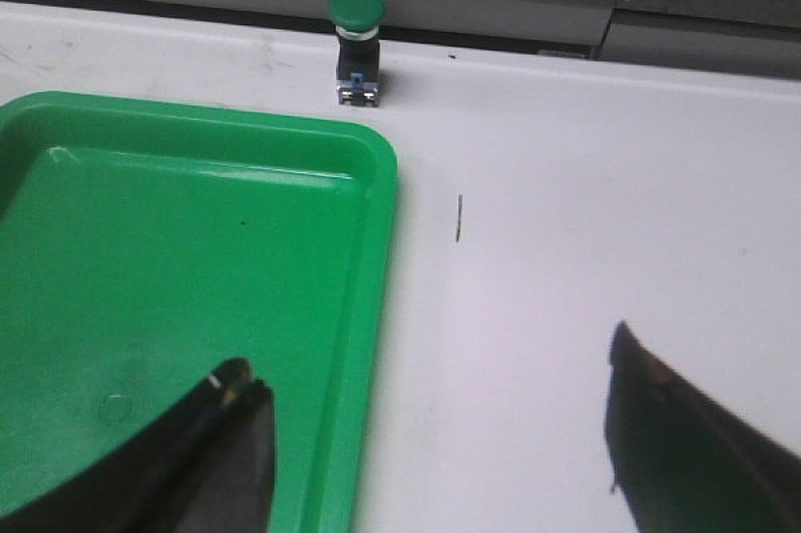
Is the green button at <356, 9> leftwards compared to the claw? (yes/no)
Yes

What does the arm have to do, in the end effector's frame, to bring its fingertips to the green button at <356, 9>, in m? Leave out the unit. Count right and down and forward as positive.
-0.049, -0.049, 0.357

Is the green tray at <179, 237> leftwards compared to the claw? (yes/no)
Yes

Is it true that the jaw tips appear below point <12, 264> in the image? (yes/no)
Yes

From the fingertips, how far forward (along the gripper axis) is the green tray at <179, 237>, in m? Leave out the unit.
0.279

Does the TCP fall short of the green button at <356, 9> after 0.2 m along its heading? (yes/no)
Yes

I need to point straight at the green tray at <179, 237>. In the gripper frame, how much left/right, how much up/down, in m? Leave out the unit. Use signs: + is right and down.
-0.155, 0.081

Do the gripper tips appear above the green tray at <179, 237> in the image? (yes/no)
No

